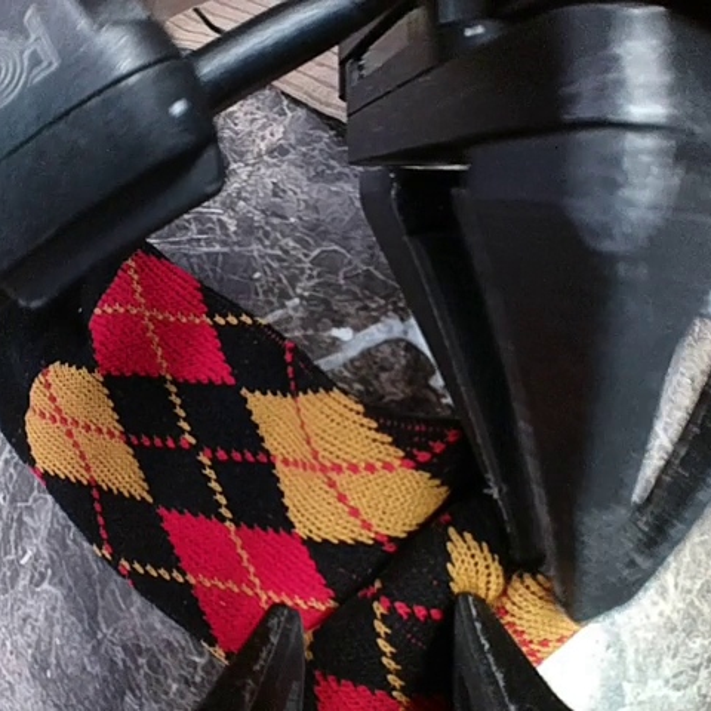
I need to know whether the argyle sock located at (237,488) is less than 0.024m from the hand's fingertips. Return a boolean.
false
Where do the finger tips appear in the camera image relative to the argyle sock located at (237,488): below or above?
below
